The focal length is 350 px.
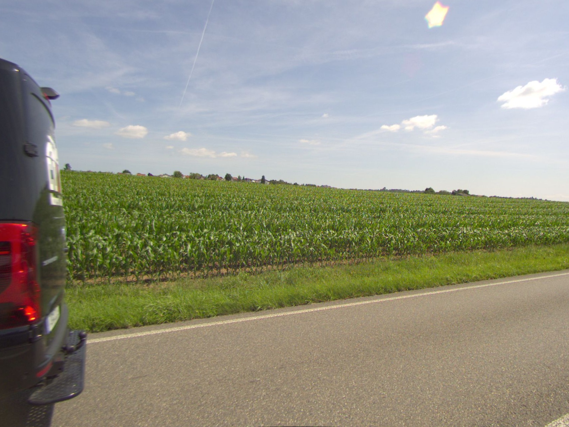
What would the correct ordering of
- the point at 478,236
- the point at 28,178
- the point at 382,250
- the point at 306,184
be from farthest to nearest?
the point at 306,184 > the point at 478,236 > the point at 382,250 > the point at 28,178

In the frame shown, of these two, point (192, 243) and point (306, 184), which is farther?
point (306, 184)

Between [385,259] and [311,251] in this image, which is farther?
[385,259]

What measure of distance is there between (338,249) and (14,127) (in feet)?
34.2

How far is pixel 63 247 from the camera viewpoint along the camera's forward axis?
82.3 inches

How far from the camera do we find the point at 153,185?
92.2 inches

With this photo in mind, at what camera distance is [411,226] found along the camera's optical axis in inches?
563

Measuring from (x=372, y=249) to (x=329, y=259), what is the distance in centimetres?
209

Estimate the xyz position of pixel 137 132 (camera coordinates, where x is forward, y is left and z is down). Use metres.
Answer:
(2.34, 0.96, -0.51)

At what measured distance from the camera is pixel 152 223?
233cm

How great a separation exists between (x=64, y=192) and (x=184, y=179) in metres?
0.70

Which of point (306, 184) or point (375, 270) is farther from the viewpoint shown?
point (306, 184)

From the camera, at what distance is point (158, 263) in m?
2.34

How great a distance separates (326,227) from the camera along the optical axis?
13232mm

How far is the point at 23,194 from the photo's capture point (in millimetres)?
2049

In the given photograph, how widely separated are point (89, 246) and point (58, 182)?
40 centimetres

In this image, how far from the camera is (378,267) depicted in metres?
9.88

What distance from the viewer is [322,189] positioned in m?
40.3

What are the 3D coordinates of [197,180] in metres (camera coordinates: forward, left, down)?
(2.57, 0.63, -0.23)

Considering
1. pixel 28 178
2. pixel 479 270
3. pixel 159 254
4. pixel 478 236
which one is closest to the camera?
pixel 28 178

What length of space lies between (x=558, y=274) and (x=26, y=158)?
11493 millimetres

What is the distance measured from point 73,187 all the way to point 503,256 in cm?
1377

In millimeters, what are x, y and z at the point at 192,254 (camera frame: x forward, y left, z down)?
(2509, 644, 277)
